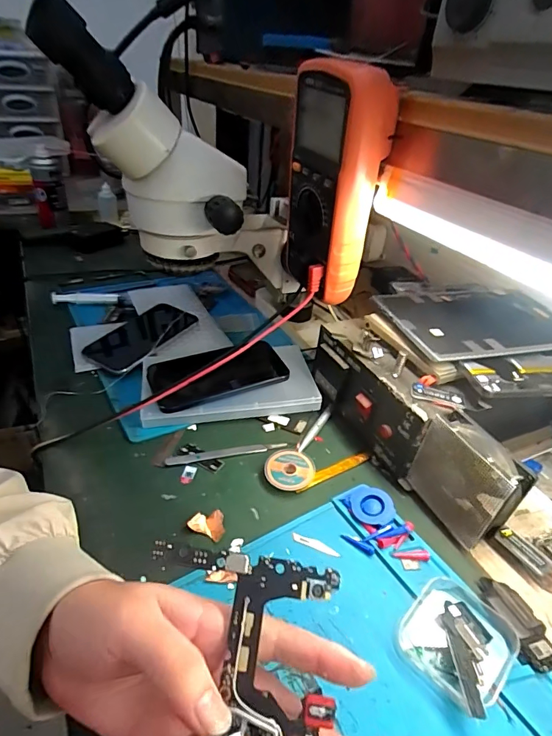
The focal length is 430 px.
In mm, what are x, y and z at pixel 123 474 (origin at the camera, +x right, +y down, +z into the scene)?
(-139, 98, 384)

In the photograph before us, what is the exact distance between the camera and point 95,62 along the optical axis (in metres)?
0.35

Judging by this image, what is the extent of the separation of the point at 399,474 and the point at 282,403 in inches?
5.38

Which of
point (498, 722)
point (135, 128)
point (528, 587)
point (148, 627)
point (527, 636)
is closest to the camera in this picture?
point (148, 627)

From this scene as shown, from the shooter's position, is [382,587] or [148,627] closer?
[148,627]

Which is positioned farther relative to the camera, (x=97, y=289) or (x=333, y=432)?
(x=97, y=289)

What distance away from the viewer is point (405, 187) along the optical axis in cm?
34.0

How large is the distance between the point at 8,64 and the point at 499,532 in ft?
4.17

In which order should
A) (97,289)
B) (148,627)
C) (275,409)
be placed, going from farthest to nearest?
(97,289)
(275,409)
(148,627)

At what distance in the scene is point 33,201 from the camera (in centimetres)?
81.3

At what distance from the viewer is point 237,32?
0.71m

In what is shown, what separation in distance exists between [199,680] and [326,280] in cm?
30.2

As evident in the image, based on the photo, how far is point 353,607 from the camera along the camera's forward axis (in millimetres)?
299

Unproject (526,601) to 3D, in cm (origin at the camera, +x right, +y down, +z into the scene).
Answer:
(18.9, 17.6, 31.9)

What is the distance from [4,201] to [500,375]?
3.084ft

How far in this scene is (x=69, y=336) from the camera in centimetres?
53.2

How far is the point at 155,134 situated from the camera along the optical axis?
374mm

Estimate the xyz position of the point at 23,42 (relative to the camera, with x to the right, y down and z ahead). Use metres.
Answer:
(-0.540, -0.695, 0.921)

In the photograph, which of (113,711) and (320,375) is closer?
(113,711)

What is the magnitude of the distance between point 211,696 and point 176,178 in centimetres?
39.4

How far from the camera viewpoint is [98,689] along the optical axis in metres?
0.21

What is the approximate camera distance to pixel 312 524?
0.35 meters

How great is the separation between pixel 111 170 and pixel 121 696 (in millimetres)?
905
